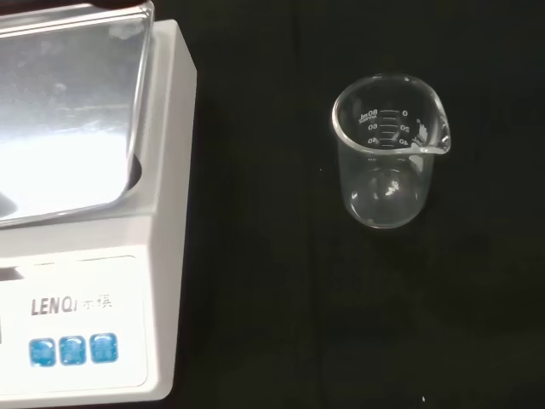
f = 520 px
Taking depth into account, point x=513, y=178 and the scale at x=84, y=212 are 24 cm apart.
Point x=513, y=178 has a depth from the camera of 31 cm.
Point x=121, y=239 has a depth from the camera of 26 cm.
